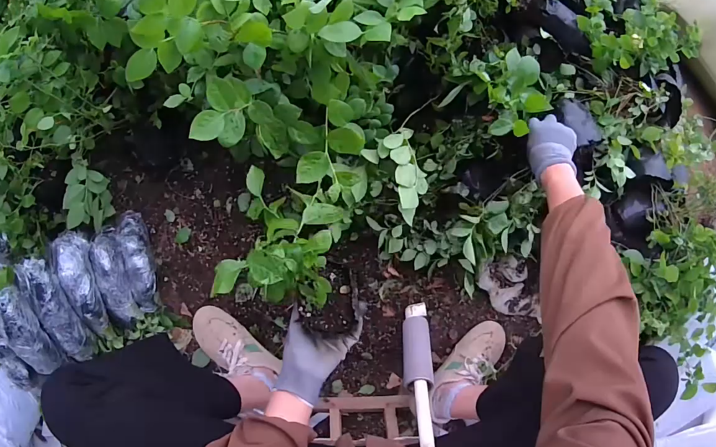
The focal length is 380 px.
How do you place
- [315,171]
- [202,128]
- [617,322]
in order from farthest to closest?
[315,171]
[202,128]
[617,322]

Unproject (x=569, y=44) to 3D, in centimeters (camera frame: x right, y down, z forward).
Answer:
(41.2, -34.9, 60.5)

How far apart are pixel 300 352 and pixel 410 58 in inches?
20.92

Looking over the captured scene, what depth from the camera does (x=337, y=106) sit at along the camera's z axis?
0.45 meters

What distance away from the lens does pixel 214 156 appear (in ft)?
2.45

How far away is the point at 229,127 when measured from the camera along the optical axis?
1.374ft

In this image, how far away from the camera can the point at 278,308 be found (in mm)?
693

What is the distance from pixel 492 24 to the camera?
1.934ft

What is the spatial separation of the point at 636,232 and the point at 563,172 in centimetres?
29.8

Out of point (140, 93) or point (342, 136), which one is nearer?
point (342, 136)

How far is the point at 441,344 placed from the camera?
728 millimetres

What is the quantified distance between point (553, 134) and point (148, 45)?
565mm

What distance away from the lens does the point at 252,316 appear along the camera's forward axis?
0.69m

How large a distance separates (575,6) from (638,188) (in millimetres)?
404

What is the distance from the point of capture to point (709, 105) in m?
0.83

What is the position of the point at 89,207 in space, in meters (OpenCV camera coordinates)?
(-0.482, -0.016, 0.559)

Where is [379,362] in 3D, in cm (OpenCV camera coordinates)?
(3.8, 27.4, 71.5)

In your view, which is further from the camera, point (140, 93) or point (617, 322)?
point (140, 93)

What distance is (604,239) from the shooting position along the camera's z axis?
0.36 metres

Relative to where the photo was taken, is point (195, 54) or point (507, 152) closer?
point (195, 54)

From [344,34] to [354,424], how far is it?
71.4 cm

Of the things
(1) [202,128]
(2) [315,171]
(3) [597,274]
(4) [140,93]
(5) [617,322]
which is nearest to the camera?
(5) [617,322]

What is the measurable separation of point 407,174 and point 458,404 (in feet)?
1.33
